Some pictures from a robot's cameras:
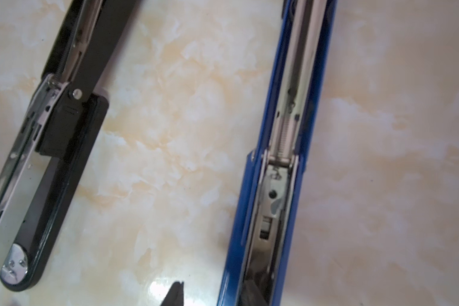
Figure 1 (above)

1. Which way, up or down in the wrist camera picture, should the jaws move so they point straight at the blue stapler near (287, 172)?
up
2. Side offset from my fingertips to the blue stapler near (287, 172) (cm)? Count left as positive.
-3.7
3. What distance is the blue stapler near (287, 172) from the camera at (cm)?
9.5
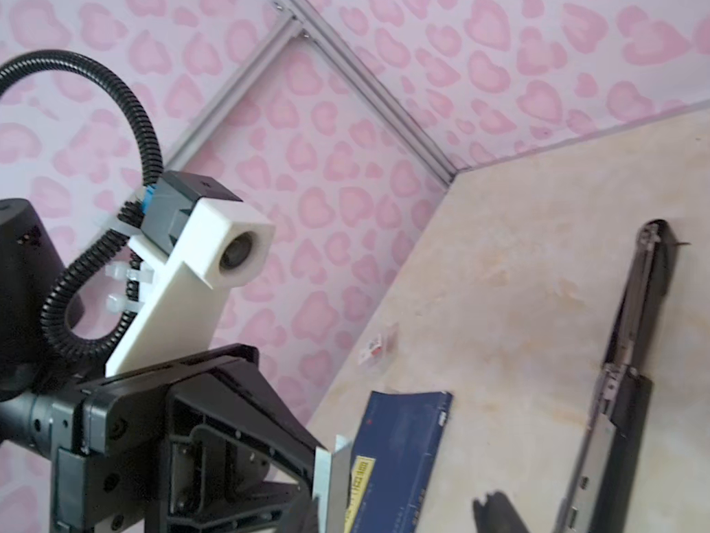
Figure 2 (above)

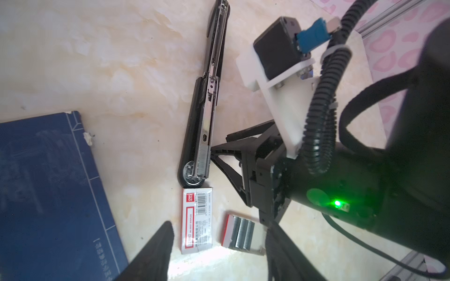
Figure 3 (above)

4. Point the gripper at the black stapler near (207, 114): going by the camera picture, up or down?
up
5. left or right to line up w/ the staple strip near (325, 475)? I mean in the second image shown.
left
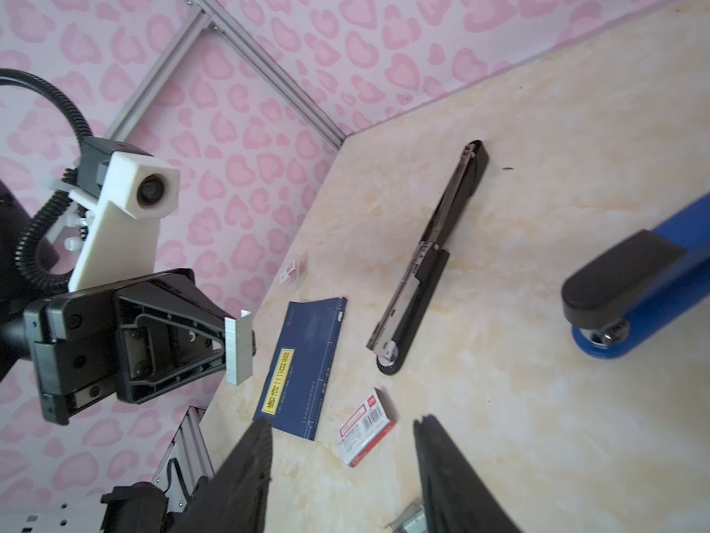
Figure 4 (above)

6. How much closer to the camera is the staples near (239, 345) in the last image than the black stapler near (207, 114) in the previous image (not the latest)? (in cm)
3.6
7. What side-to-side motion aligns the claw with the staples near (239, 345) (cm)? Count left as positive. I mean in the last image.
+5.3
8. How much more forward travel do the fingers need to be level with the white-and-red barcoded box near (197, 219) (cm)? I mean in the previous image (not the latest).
7.2
